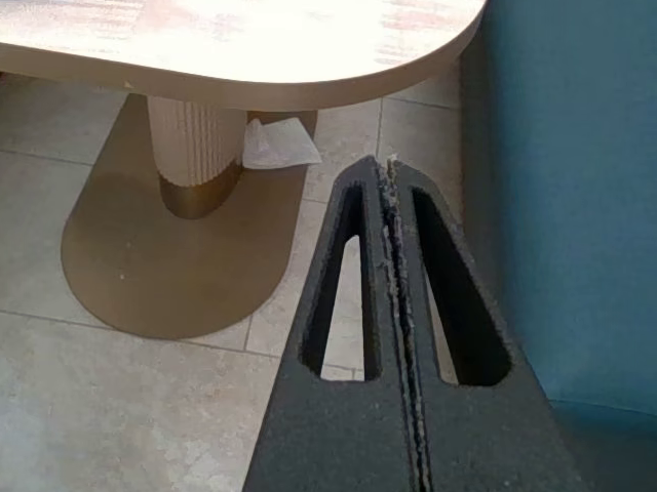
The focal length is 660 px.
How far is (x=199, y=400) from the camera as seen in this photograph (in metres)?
0.96

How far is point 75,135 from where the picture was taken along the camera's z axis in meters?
1.23

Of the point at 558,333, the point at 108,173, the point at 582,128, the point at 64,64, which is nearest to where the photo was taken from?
the point at 64,64

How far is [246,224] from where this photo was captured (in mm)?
1147

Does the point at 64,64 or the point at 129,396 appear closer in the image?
the point at 64,64

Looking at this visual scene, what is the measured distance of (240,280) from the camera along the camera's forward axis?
1.08 m

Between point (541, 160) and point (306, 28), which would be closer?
point (306, 28)

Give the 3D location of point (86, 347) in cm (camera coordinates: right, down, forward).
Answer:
(-36.4, 15.1, 99.5)

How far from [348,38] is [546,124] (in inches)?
19.34

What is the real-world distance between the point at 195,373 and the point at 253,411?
10.3 cm

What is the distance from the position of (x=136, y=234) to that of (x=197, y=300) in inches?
6.77

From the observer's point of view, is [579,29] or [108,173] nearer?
[579,29]

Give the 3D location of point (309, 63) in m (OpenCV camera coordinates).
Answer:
(-0.011, -0.094, 0.333)

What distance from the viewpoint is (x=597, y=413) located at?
23.06 inches

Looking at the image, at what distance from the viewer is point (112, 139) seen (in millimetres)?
1240

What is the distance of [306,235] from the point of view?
1.16 metres

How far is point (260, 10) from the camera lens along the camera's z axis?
359mm

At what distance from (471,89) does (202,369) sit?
59.8 cm

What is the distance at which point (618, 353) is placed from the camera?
0.59 metres

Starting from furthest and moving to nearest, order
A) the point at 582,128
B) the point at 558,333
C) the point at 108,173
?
the point at 108,173
the point at 582,128
the point at 558,333

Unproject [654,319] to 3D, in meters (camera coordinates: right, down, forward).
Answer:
(0.295, 0.066, 0.609)

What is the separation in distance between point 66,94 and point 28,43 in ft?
3.48

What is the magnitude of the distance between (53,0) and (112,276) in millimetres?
767
